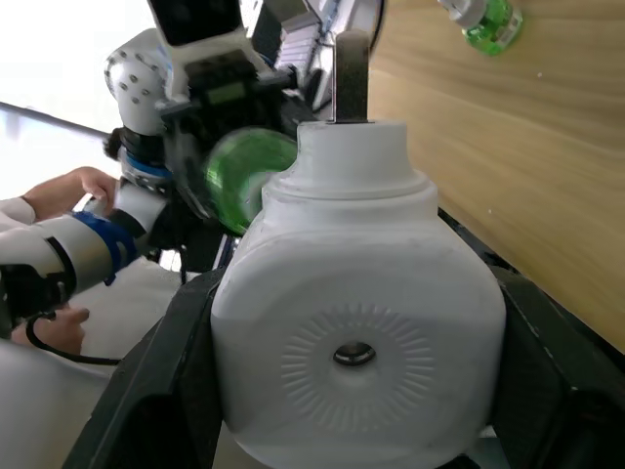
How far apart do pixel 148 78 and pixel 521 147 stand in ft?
0.998

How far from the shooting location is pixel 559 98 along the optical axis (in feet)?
0.985

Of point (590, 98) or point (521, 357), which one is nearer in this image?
point (521, 357)

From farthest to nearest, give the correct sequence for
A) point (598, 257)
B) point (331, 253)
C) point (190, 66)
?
point (598, 257), point (190, 66), point (331, 253)

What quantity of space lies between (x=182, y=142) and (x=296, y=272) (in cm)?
15.4

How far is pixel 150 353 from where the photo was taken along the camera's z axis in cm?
6.3

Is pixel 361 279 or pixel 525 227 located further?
pixel 525 227

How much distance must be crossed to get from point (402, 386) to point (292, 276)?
0.032 meters

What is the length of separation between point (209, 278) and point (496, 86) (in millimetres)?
375

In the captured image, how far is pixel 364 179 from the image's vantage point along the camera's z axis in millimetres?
69

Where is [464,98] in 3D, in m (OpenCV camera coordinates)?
(0.159, -0.148, 0.397)

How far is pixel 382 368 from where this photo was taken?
7.3 cm

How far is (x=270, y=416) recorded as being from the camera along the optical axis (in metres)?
0.077

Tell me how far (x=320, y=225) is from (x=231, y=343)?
2.7 cm

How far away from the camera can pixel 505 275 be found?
0.081 m

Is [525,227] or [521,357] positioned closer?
[521,357]

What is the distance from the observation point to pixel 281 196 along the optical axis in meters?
0.072

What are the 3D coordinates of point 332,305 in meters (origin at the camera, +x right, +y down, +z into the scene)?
(0.003, 0.012, 0.067)

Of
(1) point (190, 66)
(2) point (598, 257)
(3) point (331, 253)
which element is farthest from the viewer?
(2) point (598, 257)

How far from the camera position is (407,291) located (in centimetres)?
6.6

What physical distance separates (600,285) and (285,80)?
23.8cm

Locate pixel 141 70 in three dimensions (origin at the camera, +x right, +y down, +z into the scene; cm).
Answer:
(-12.3, -11.8, 26.4)

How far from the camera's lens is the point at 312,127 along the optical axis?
70mm
